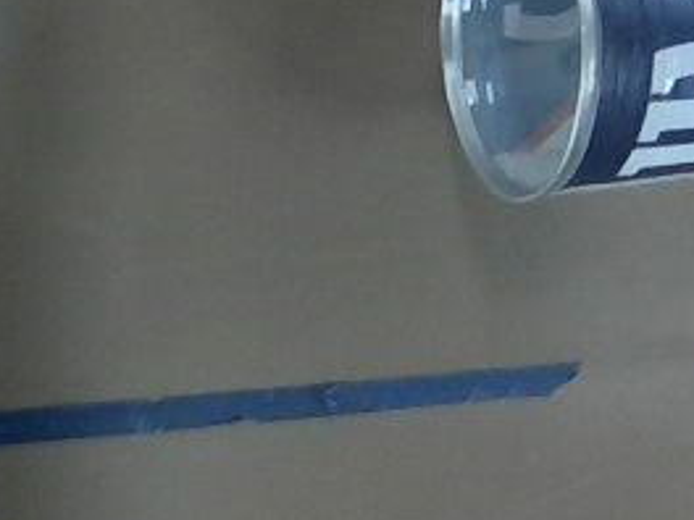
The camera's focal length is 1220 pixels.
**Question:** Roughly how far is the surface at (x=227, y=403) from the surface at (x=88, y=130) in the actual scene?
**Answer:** That's roughly 0.084 metres.

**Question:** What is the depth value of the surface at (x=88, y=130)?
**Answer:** Around 0.294 metres.

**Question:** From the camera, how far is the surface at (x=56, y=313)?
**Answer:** Roughly 0.304 metres from the viewpoint.

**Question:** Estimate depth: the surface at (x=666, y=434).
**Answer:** Close to 0.390 metres.

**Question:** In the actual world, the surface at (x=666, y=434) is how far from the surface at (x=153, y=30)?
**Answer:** Straight line: 0.207 metres.

